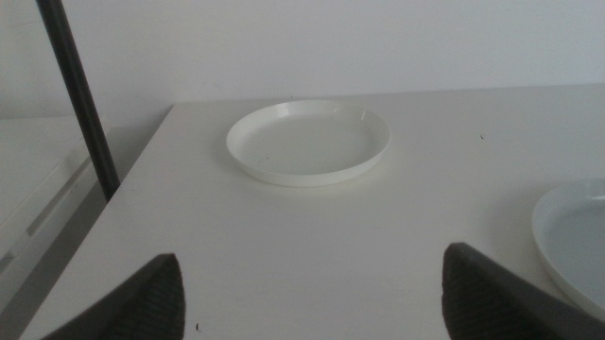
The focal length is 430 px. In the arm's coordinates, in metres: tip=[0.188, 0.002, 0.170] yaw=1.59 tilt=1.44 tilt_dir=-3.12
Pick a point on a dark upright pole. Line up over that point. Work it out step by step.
Dark upright pole: pixel (81, 94)
Going straight down, the gripper lands: below the image
Gap right in the image ≈ -0.209 m
Gap up in the image ≈ 0.299 m
Image right, in the arm's axes = (cos(yaw), sin(yaw)) = (cos(1.59), sin(1.59)) = (-0.019, 1.000)
Image up, in the arm's axes = (-sin(yaw), cos(yaw)) = (-1.000, -0.019)
Move = gap right × image right + gap up × image up = -0.209 × (-0.019, 1.000) + 0.299 × (-1.000, -0.019) = (-0.295, -0.215) m
Goal = tip + move = (0.188, 0.002) + (-0.295, -0.215) = (-0.107, -0.213) m
Distance to move = √((-0.295)² + (-0.215)²) = 0.365 m
Lined up already (within 0.02 m)? 0.365 ≥ 0.02, so no
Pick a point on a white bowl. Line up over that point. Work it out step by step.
White bowl: pixel (309, 142)
Going straight down, the gripper lands: below the image
Gap right in the image ≈ 0.002 m
Gap up in the image ≈ 0.374 m
Image right, in the arm's axes = (cos(yaw), sin(yaw)) = (cos(1.59), sin(1.59)) = (-0.019, 1.000)
Image up, in the arm's axes = (-sin(yaw), cos(yaw)) = (-1.000, -0.019)
Move = gap right × image right + gap up × image up = 0.002 × (-0.019, 1.000) + 0.374 × (-1.000, -0.019) = (-0.374, -0.005) m
Goal = tip + move = (0.188, 0.002) + (-0.374, -0.005) = (-0.186, -0.003) m
Distance to move = √((-0.374)² + (-0.005)²) = 0.374 m
Lined up already (within 0.02 m)? 0.374 ≥ 0.02, so no
